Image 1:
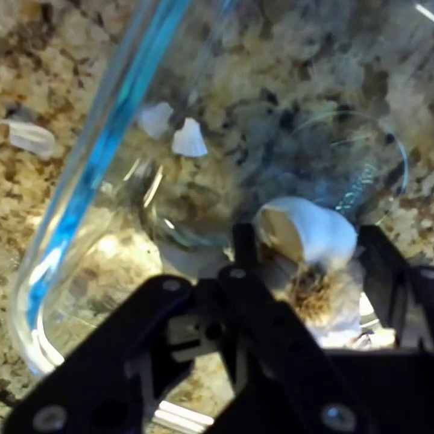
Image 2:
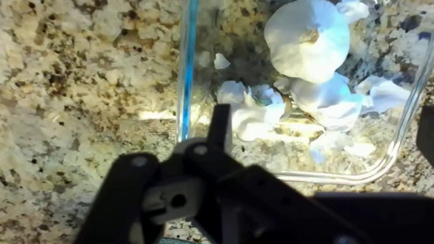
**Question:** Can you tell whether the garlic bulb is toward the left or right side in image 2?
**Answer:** right

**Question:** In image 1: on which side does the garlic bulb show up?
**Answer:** right

